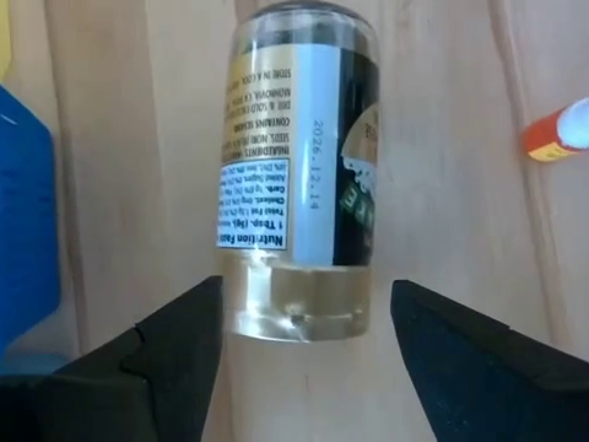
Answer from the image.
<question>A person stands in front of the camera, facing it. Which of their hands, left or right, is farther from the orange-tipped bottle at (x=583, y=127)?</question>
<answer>right</answer>
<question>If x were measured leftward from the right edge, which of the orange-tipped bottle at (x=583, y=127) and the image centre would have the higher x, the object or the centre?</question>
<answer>the centre</answer>
